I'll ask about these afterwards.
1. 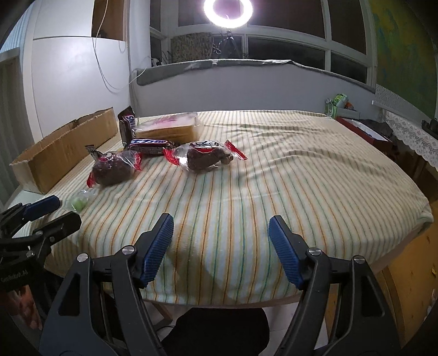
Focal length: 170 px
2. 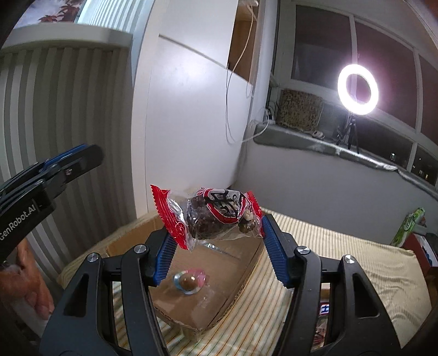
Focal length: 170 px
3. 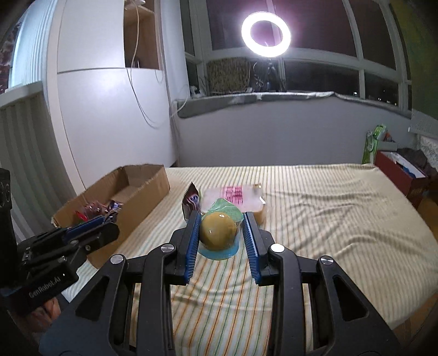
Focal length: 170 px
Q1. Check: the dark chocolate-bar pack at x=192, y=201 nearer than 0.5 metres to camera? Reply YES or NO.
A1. YES

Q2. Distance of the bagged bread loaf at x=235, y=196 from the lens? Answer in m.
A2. 0.279

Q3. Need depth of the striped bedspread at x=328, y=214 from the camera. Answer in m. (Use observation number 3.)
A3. 0.243

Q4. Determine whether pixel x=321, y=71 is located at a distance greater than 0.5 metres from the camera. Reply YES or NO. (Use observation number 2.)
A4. YES

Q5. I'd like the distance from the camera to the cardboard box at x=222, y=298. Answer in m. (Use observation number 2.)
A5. 0.191

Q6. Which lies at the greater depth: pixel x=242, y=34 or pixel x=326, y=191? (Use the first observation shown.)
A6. pixel x=242, y=34

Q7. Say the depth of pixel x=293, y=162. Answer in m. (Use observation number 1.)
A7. 0.193

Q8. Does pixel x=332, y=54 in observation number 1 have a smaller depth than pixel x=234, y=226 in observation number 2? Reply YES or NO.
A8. NO

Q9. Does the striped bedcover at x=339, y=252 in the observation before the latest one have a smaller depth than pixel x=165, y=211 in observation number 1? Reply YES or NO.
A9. NO

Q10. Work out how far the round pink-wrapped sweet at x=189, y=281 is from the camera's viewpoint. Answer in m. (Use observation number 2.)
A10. 0.193

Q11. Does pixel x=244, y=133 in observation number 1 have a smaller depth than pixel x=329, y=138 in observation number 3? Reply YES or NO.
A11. YES

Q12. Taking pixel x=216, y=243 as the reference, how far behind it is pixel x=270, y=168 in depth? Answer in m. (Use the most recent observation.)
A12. 0.322

